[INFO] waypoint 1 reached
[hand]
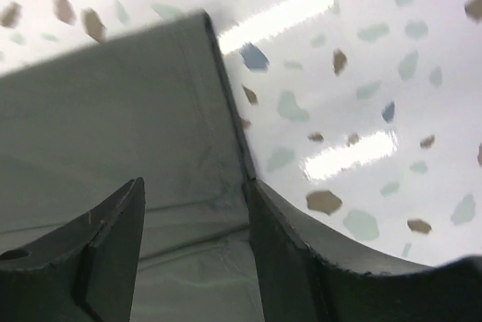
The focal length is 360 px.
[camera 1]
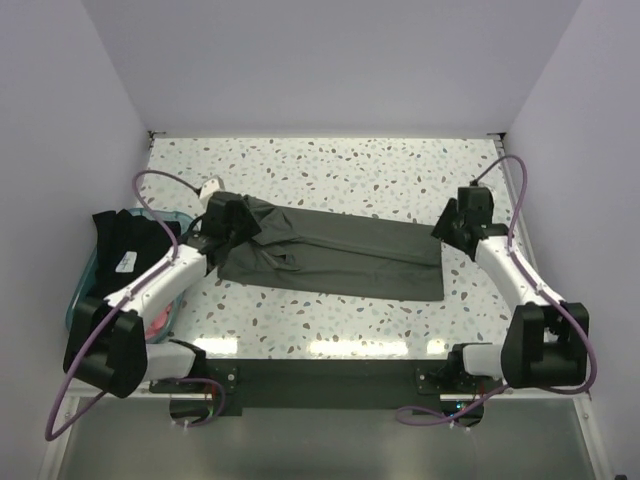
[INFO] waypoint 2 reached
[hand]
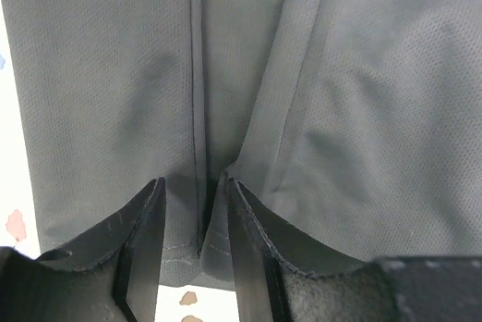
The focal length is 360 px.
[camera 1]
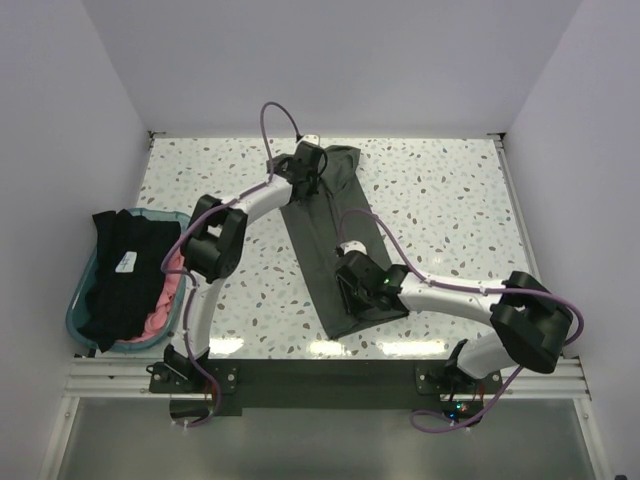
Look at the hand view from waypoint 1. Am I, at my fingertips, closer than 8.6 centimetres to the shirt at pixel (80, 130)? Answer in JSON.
{"estimate": false}
